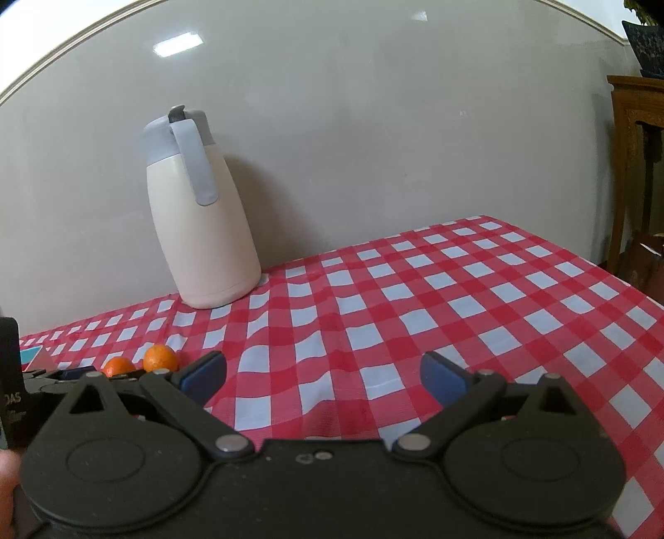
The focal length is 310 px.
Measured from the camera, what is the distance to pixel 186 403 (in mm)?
69

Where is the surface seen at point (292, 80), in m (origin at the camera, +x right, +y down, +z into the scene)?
(-0.051, -0.324, 0.421)

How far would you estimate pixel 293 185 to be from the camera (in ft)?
1.610

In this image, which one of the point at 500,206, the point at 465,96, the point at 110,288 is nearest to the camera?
the point at 465,96

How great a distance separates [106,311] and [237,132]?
1.442ft

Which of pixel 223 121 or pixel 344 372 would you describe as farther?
pixel 223 121

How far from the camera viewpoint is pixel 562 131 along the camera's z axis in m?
0.512

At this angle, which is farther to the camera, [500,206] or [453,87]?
[500,206]

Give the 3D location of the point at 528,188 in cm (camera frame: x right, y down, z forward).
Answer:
(45.6, -20.6, 55.5)

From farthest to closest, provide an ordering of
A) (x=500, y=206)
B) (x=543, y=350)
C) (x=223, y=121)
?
(x=500, y=206) > (x=223, y=121) > (x=543, y=350)

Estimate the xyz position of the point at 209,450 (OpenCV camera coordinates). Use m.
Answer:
(-0.023, 0.034, 0.053)

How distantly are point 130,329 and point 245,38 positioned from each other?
1.635 ft

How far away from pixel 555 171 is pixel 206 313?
31.01 inches

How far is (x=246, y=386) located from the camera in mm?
253

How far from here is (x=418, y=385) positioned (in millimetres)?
220

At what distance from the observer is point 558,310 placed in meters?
0.244

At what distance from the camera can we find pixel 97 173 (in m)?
0.418

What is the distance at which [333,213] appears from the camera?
0.519 m

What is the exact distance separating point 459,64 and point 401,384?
1.864 feet

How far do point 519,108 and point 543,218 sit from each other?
0.872 feet

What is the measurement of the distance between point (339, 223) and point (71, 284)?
0.563m

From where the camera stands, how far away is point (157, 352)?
0.275 metres

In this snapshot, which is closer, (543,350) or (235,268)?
(543,350)
